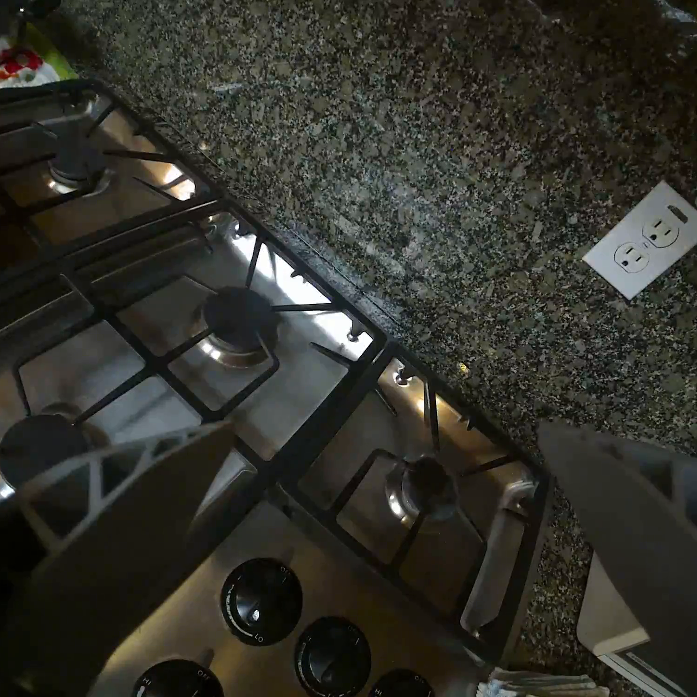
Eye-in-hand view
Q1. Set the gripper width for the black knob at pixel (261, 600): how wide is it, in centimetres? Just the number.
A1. 6.6

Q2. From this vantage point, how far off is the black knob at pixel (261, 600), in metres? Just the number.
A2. 0.340

